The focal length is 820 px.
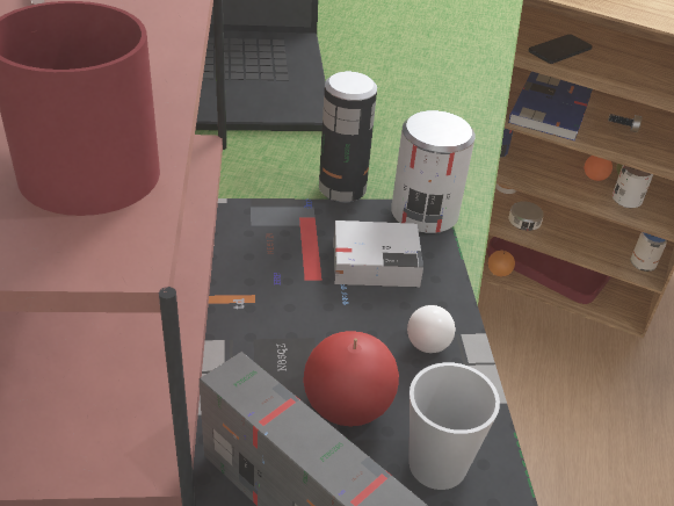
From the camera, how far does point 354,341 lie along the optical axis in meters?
0.64

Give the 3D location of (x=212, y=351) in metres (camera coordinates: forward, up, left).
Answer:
(0.728, -0.086, 0.108)

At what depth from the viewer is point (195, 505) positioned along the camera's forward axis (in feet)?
1.99

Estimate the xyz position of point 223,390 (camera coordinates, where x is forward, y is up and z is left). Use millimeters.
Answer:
(577, -96, 79)

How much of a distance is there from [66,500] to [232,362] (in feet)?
0.50

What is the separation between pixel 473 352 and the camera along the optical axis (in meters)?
0.75

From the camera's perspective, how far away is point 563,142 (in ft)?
6.00

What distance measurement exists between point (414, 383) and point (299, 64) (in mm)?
622

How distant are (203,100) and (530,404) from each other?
114.7 cm

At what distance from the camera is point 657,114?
1.96 metres

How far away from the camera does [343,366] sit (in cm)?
63.4

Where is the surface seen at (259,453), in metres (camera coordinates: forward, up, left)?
(0.568, -0.138, 0.053)

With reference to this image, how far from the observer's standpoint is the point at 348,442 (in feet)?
1.80

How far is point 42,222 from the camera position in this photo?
1.663ft

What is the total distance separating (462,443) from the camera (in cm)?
58.1
